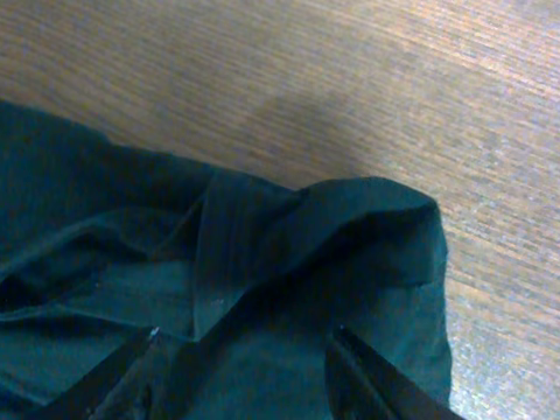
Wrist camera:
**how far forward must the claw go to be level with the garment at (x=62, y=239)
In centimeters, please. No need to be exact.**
6 cm.

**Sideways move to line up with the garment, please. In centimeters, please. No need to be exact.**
Left: 7 cm.

